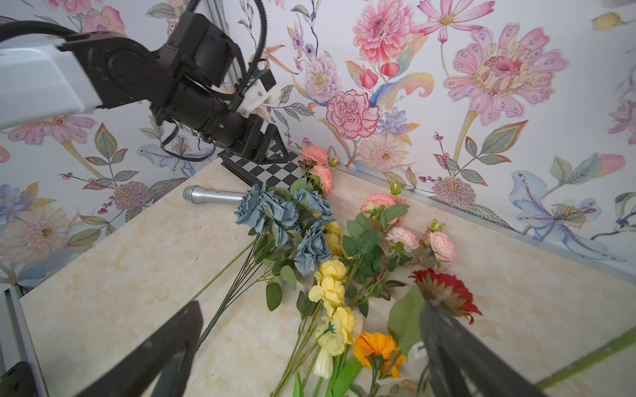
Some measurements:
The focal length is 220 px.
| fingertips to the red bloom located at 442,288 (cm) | 35.6 |
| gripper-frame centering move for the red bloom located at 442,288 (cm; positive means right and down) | (21.3, 20.7) |
